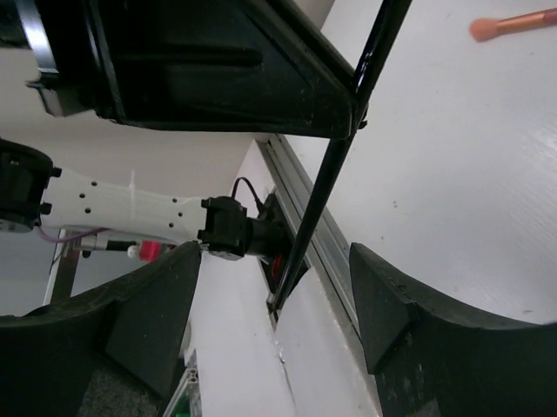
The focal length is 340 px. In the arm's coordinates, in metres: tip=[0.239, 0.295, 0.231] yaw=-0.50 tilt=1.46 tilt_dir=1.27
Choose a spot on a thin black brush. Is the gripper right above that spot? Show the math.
Thin black brush: pixel (335, 174)
Where the gripper would land: (530, 301)
Gap right in the picture ≈ 0.046 m (measured in the arm's xy plane; from this camera angle, the point appears left of the landing spot)
Gap up in the picture ≈ 0.015 m
Picture right, in the arm's axes = (cos(yaw), sin(yaw)) = (cos(-0.50), sin(-0.50)) = (0.878, -0.479)
Picture up, in the arm's axes = (-sin(yaw), cos(yaw)) = (0.479, 0.878)
Move = gap right × picture right + gap up × picture up = 0.046 × (0.878, -0.479) + 0.015 × (0.479, 0.878) = (0.048, -0.009) m
New position = tip + move = (0.239, 0.295) + (0.048, -0.009) = (0.287, 0.286) m
Length of the move = √(0.048² + (-0.009)²) = 0.049 m
Lined up (within 0.02 m)? 0.049 ≥ 0.02, so no
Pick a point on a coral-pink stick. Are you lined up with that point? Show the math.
Coral-pink stick: pixel (509, 23)
Where the gripper would land: (530, 301)
Gap right in the picture ≈ 0.060 m (measured in the arm's xy plane; from this camera angle, the point appears left of the landing spot)
Gap up in the picture ≈ 0.226 m
Picture right, in the arm's axes = (cos(yaw), sin(yaw)) = (cos(-0.50), sin(-0.50)) = (0.878, -0.479)
Picture up, in the arm's axes = (-sin(yaw), cos(yaw)) = (0.479, 0.878)
Move = gap right × picture right + gap up × picture up = 0.060 × (0.878, -0.479) + 0.226 × (0.479, 0.878) = (0.161, 0.170) m
New position = tip + move = (0.239, 0.295) + (0.161, 0.170) = (0.400, 0.465) m
Length of the move = √(0.161² + 0.170²) = 0.234 m
Lined up (within 0.02 m)? 0.234 ≥ 0.02, so no
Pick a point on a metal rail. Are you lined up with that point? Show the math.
Metal rail: pixel (335, 269)
Where the gripper would land: (530, 301)
Gap right in the picture ≈ -0.228 m
Gap up in the picture ≈ 0.083 m
Picture right, in the arm's axes = (cos(yaw), sin(yaw)) = (cos(-0.50), sin(-0.50)) = (0.878, -0.479)
Picture up, in the arm's axes = (-sin(yaw), cos(yaw)) = (0.479, 0.878)
Move = gap right × picture right + gap up × picture up = -0.228 × (0.878, -0.479) + 0.083 × (0.479, 0.878) = (-0.160, 0.182) m
New position = tip + move = (0.239, 0.295) + (-0.160, 0.182) = (0.079, 0.477) m
Length of the move = √((-0.160)² + 0.182²) = 0.242 m
Lined up (within 0.02 m)? 0.242 ≥ 0.02, so no
